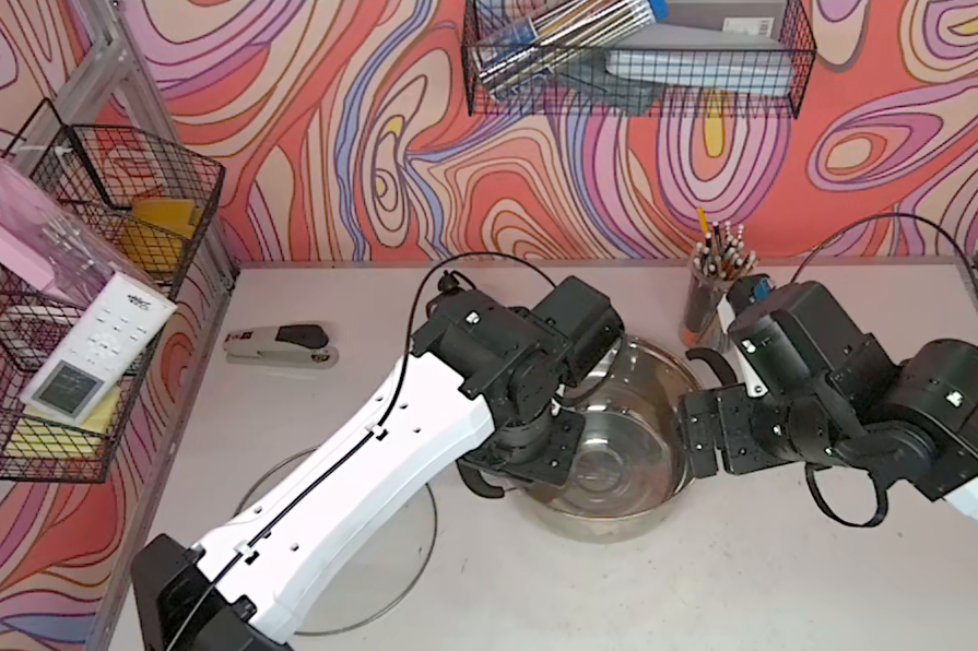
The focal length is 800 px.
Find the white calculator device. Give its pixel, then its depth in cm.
(124, 322), 69.3 cm
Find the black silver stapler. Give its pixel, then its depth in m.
(284, 344), 1.076 m
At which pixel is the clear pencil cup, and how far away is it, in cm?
(722, 255), 100.6 cm
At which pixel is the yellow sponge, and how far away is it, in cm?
(157, 228), 79.0 cm
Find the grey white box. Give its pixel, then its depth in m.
(709, 43), 0.893 m
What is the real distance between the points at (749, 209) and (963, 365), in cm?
77.0
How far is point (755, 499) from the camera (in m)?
0.983
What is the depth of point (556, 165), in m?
1.136
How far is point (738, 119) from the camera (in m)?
1.091
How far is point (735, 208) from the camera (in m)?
1.194
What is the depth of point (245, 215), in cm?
119.0
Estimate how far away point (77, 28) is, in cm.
90.8
